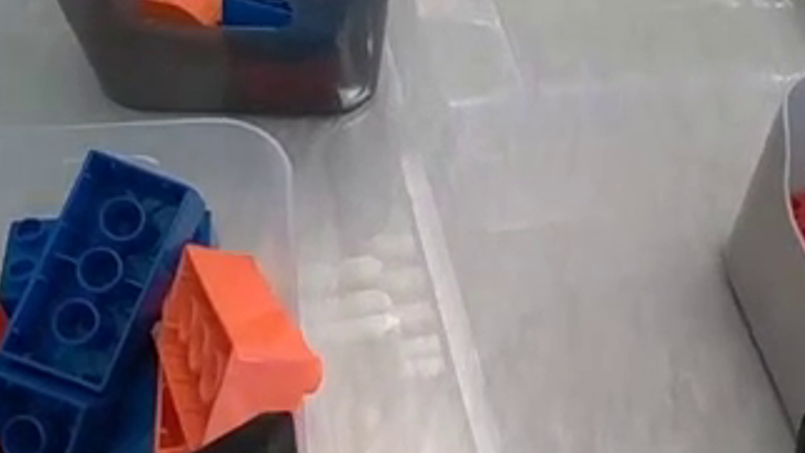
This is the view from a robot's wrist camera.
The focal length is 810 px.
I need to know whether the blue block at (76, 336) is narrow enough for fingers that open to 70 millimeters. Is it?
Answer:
yes
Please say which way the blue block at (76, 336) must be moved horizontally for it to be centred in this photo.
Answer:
right
